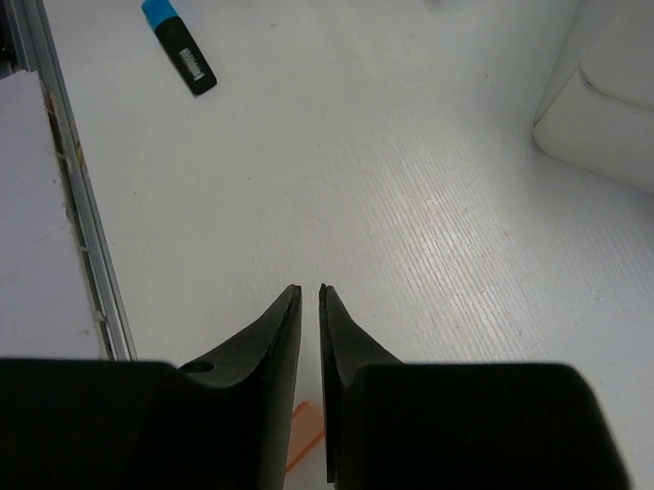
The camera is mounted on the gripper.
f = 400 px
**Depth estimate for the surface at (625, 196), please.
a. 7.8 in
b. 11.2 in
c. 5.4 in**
b

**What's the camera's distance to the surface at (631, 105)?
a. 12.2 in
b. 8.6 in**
b

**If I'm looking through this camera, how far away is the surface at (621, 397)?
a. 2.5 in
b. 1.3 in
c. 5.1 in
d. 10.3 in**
d

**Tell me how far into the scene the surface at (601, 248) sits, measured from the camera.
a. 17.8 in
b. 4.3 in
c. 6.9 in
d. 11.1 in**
d

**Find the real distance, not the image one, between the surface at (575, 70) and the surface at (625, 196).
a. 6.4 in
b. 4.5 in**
b

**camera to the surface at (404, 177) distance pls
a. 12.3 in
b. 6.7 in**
a

